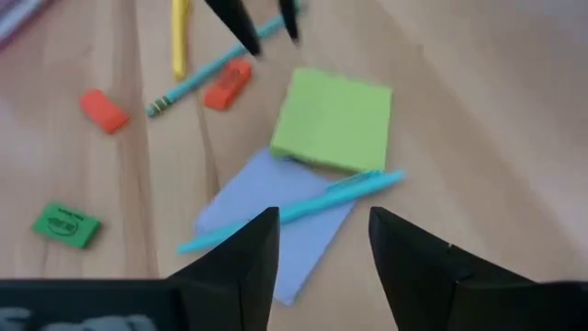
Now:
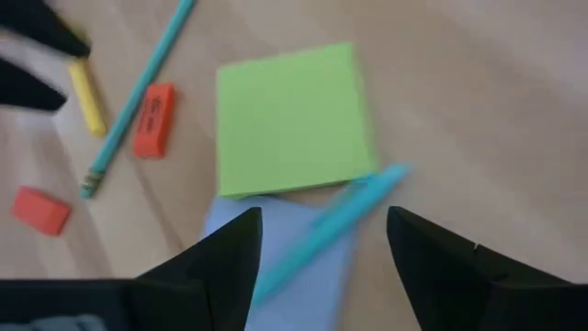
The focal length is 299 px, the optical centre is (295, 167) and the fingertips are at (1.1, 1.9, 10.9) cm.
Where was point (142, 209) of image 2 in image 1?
[194, 140]
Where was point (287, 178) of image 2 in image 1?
[321, 153]
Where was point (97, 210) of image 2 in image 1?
[154, 128]
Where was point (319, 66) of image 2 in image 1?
[367, 95]
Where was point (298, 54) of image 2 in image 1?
[356, 83]
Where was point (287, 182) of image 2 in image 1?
[321, 155]
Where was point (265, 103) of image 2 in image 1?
[323, 103]
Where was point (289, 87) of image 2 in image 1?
[343, 100]
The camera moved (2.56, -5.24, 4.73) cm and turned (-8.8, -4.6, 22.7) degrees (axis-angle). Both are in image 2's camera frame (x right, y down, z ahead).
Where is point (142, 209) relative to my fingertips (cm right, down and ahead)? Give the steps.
In image 1: (194, 140)
Lens distortion: small
Without the rotation = (194, 140) rotated by (8.8, 4.6, -22.7) degrees = (207, 132)
Parallax in y = 132 - 209 = -77 px
Pixels from centre = 132 - 167 = -35 px
Depth = (focal length * move down - pixels from centre * move ahead) / parallax = (299 * (-5.24) - (-35) * 4.73) / (-77) = (-1566.76 - (-165.55)) / (-77) = -1401.21 / (-77) = 18.2 cm
Right of the camera = (x - centre x) * depth / focal length = (142 - 295) * 18.2 / 299 = -9.3 cm
Down from the camera = (y - centre y) * depth / focal length = (209 - 167) * 18.2 / 299 = 2.6 cm
Offset = (right, down, depth) - fingertips = (-9.3, 2.6, 18.2) - (1.1, 1.9, 10.9) = (-10.4, 0.7, 7.3) cm
Between the fingers? no
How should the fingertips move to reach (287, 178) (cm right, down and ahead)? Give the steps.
In image 1: (321, 153)
Lens distortion: small
Without the rotation = (321, 153) rotated by (8.8, 4.6, -22.7) degrees = (329, 93)
Parallax in y = 93 - 178 = -85 px
Pixels from centre = 93 - 167 = -74 px
Depth = (focal length * move down - pixels from centre * move ahead) / parallax = (299 * (-5.24) - (-74) * 4.73) / (-85) = (-1566.76 - (-350.02)) / (-85) = -1216.74 / (-85) = 14.3 cm
Right of the camera = (x - centre x) * depth / focal length = (287 - 295) * 14.3 / 299 = -0.4 cm
Down from the camera = (y - centre y) * depth / focal length = (178 - 167) * 14.3 / 299 = 0.5 cm
Offset = (right, down, depth) - fingertips = (-0.4, 0.5, 14.3) - (1.1, 1.9, 10.9) = (-1.5, -1.4, 3.4) cm
Between the fingers? no
